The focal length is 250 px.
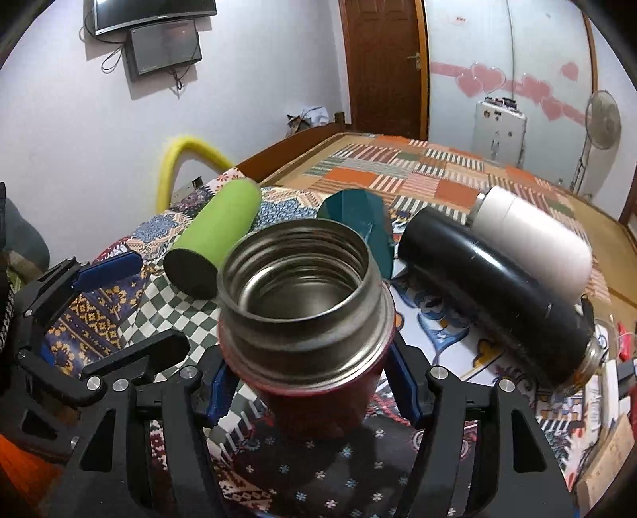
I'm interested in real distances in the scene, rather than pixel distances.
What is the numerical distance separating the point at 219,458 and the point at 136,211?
1.243 metres

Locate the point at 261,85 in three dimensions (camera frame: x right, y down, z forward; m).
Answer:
(-0.351, -1.255, 1.372)

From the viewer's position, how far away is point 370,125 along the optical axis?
7.990 feet

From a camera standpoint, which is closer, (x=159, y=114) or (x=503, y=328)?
(x=503, y=328)

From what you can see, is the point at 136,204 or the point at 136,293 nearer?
the point at 136,293

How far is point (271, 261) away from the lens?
0.089 meters

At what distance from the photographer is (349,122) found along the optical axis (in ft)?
8.321

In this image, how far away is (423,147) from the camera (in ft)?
3.342

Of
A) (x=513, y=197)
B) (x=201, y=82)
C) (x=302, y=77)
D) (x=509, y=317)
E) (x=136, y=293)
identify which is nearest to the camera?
(x=509, y=317)

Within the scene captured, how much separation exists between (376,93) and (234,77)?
65.54 inches

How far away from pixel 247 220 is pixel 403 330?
207mm

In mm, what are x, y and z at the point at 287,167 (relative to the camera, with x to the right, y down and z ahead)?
(-96, -385, 923)

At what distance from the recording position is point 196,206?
1.968 ft

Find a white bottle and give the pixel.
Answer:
(534, 243)

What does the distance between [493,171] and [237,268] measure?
1169mm

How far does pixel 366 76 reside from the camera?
6.658ft

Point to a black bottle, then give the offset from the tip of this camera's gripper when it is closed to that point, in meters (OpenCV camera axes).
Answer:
(494, 295), offset (0.129, -0.014, 0.010)

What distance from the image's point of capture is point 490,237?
0.572 feet

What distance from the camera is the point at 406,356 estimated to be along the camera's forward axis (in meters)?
0.084
